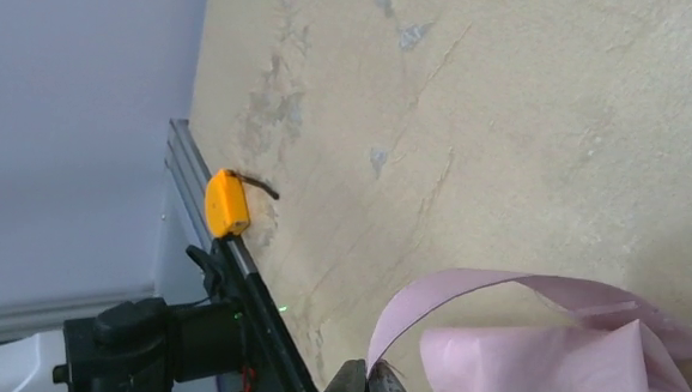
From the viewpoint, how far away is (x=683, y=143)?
0.530 feet

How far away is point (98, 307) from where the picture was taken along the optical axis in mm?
744

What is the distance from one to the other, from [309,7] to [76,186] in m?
0.418

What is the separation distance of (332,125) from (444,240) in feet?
0.418

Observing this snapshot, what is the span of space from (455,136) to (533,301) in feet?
0.286

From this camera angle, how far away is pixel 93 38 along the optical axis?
0.550 m

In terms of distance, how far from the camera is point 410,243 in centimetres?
28.2

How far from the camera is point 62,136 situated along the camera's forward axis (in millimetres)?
595

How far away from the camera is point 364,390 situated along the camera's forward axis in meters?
0.106

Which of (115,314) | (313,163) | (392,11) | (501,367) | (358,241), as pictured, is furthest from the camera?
(115,314)

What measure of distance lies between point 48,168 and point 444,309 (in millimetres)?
532

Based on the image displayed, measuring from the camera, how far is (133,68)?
0.587m

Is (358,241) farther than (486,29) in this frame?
Yes

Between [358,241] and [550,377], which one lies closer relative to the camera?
[550,377]

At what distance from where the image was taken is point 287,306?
0.418m

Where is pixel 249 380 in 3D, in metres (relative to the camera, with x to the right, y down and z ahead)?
(-0.084, 0.161, 0.449)

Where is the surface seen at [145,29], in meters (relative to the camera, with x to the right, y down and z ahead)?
(-0.209, -0.173, 0.567)

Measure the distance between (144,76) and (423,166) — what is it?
0.435 m

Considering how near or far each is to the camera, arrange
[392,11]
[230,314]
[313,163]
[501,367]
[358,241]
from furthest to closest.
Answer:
[230,314] → [313,163] → [358,241] → [392,11] → [501,367]

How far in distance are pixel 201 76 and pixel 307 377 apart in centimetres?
34.6

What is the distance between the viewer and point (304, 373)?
40.3cm

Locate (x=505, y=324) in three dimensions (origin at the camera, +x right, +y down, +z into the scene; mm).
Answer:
(70, 56, 221)

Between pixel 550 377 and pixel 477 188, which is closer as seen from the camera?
pixel 550 377
